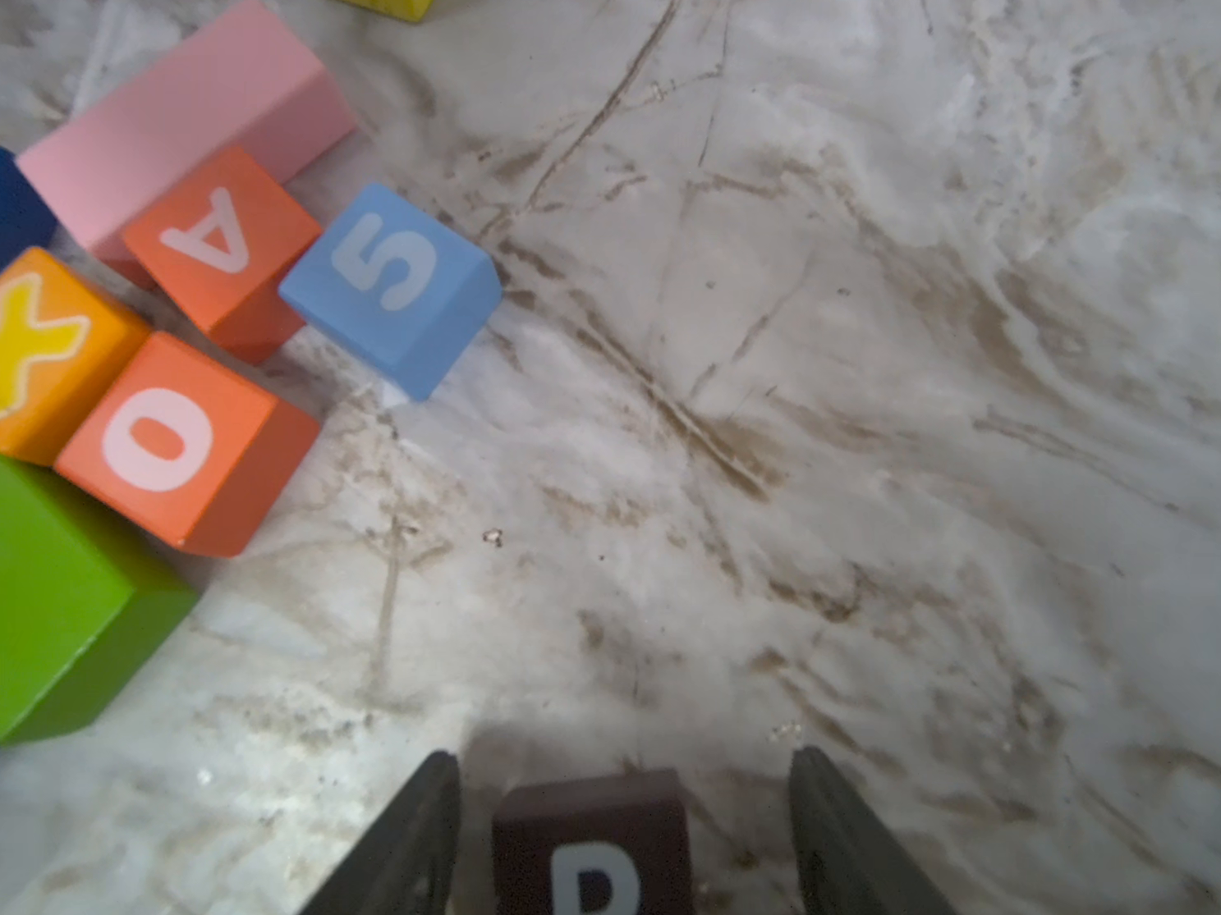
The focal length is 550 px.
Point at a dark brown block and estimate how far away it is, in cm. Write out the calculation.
Location: (591, 839)
Edges: (494, 874), (690, 864)
Size in pixels = sqrt((690 - 494)**2 + (874 - 864)**2) = 196 px
Physical size ~ 3.0 cm
Depth = focal length * physical size / size in pixels = 550 * 3.0 / 196 = 8.4 cm
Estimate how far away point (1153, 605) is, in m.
0.10
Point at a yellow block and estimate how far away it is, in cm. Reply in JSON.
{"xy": [33, 350], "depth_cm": 9.9}
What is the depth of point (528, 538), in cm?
10.9
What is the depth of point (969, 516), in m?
0.11
